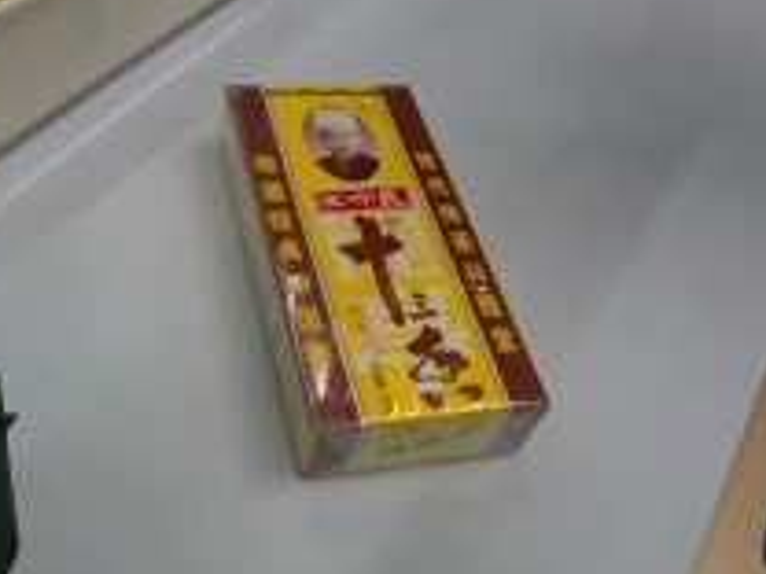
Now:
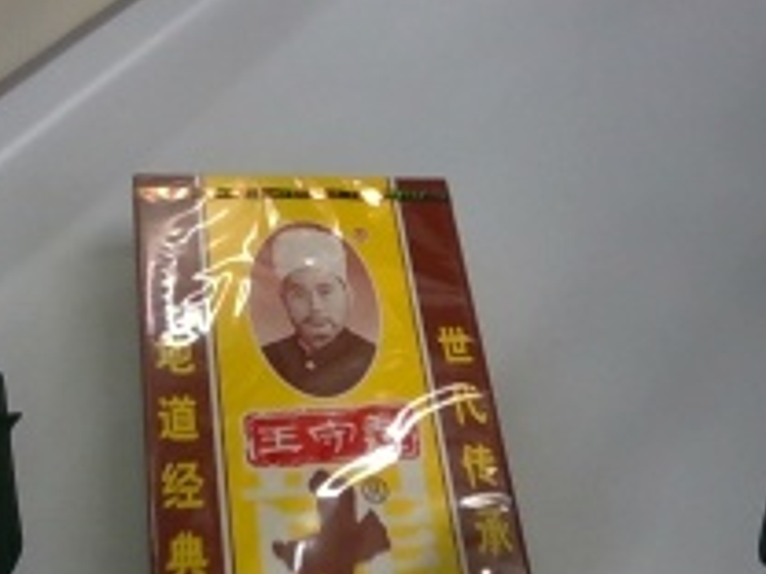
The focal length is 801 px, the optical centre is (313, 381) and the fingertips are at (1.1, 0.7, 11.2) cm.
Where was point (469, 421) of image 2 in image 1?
[440, 194]
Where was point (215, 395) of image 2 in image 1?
[292, 182]
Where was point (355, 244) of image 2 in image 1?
[360, 115]
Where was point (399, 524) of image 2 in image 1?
[407, 238]
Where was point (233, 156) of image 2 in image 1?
[283, 80]
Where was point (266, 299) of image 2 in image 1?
[313, 140]
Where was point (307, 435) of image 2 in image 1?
[347, 199]
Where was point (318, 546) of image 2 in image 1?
[363, 247]
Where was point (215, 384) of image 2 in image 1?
[291, 177]
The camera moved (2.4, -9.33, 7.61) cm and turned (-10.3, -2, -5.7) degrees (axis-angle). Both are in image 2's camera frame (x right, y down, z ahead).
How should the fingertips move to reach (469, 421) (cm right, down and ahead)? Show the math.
Match in image 1: (440, 194)
Lens distortion: small
Corrected for the turn = (440, 194) rotated by (10.3, 2, 5.7) degrees = (504, 48)
Disparity in y = 48 - 421 = -373 px
Pixels from centre = 48 - 381 = -333 px
Depth = (focal length * move down - pixels from centre * move ahead) / disparity = (801 * (-9.33) - (-333) * 7.61) / (-373) = (-7473.33 - (-2534.13)) / (-373) = -4939.2 / (-373) = 13.2 cm
Right of the camera = (x - centre x) * depth / focal length = (469 - 313) * 13.2 / 801 = 2.6 cm
Down from the camera = (y - centre y) * depth / focal length = (421 - 381) * 13.2 / 801 = 0.7 cm
Offset = (right, down, depth) - fingertips = (2.6, 0.7, 13.2) - (1.1, 0.7, 11.2) = (1.5, 0.0, 2.0) cm
Between the fingers? no
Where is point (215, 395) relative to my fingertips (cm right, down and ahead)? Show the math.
Match in image 1: (292, 182)
Lens distortion: small
Corrected for the turn = (292, 182) rotated by (10.3, 2, 5.7) degrees = (348, 21)
Disparity in y = 21 - 395 = -374 px
Pixels from centre = 21 - 381 = -360 px
Depth = (focal length * move down - pixels from centre * move ahead) / disparity = (801 * (-9.33) - (-360) * 7.61) / (-374) = (-7473.33 - (-2739.6)) / (-374) = -4733.73 / (-374) = 12.7 cm
Right of the camera = (x - centre x) * depth / focal length = (215 - 313) * 12.7 / 801 = -1.6 cm
Down from the camera = (y - centre y) * depth / focal length = (395 - 381) * 12.7 / 801 = 0.2 cm
Offset = (right, down, depth) - fingertips = (-1.6, 0.2, 12.7) - (1.1, 0.7, 11.2) = (-2.7, -0.5, 1.5) cm
Between the fingers? maybe
